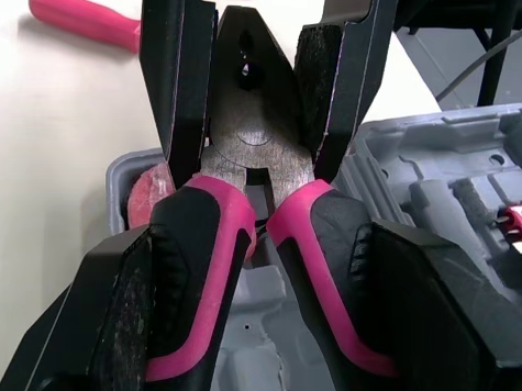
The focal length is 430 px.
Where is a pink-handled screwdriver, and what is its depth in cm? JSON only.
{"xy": [64, 11], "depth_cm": 28.3}
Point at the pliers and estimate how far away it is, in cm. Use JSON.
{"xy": [319, 226], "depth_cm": 8.5}
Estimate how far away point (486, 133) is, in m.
0.241
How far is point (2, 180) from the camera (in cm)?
22.4
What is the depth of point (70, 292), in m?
0.067
